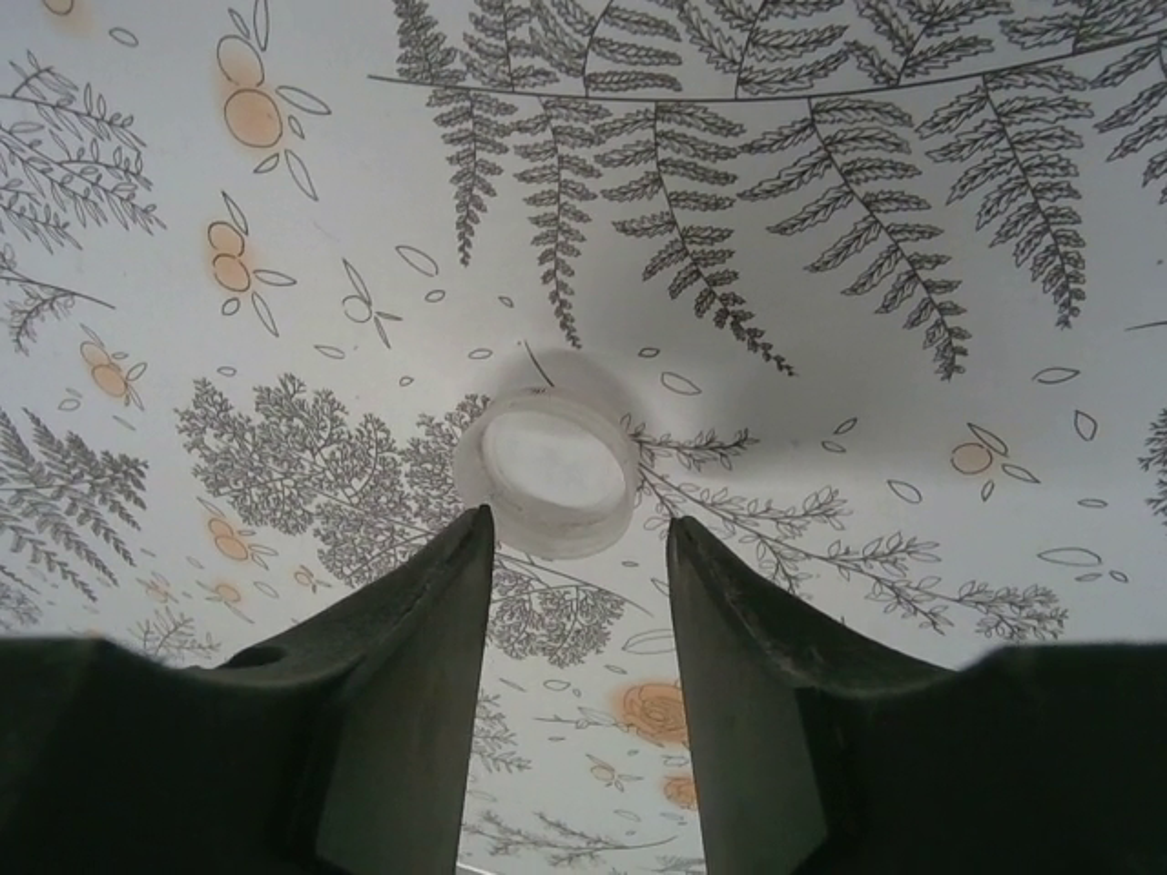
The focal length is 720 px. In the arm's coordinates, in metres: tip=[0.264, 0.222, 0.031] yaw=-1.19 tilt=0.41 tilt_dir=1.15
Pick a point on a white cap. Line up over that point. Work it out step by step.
White cap: pixel (546, 471)
Where the gripper would land: (604, 473)
Offset right in the picture ≈ -0.014 m
Offset up in the picture ≈ -0.002 m
Picture right, in the arm's axes = (cos(yaw), sin(yaw)) = (cos(-1.19), sin(-1.19)) = (0.372, -0.928)
Picture up, in the arm's axes = (-sin(yaw), cos(yaw)) = (0.928, 0.372)
Move = offset right * picture right + offset up * picture up = -0.014 * (0.372, -0.928) + (-0.002) * (0.928, 0.372) = (-0.007, 0.012) m
Target = tip + move = (0.264, 0.222) + (-0.007, 0.012) = (0.257, 0.234) m
Distance to move = sqrt((-0.007)^2 + 0.012^2) = 0.014 m
Already lined up (within 0.02 m)? 0.014 < 0.02, so yes
